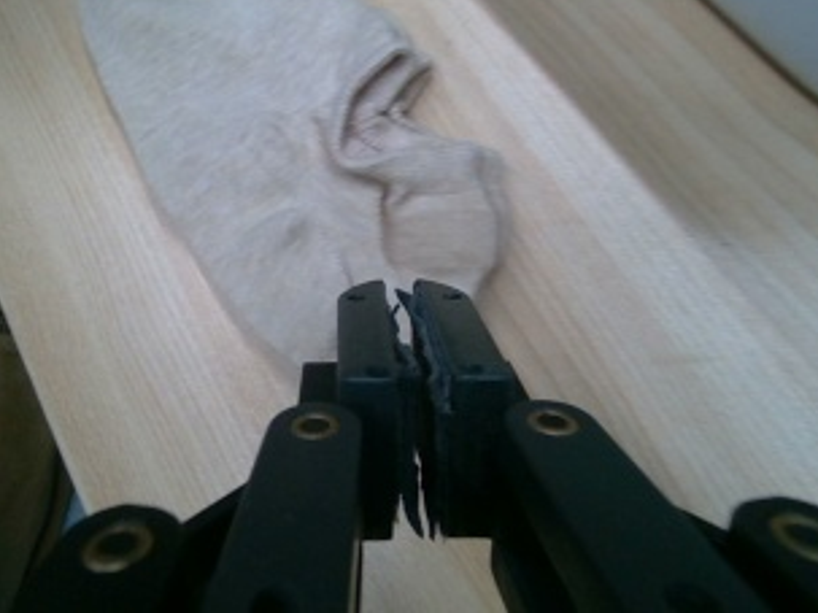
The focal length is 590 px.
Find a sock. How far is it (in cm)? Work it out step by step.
Location: (265, 139)
Endpoints: (161, 212), (406, 40)
Span in pixels = sqrt((406 - 161)**2 + (212 - 40)**2) = 299 px
Physical span ~ 8.9 cm
Depth = focal length * physical span / span in pixels = 590 * 8.9 / 299 = 17.6 cm
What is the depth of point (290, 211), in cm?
16.4
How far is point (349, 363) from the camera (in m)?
0.072
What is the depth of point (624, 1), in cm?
16.7
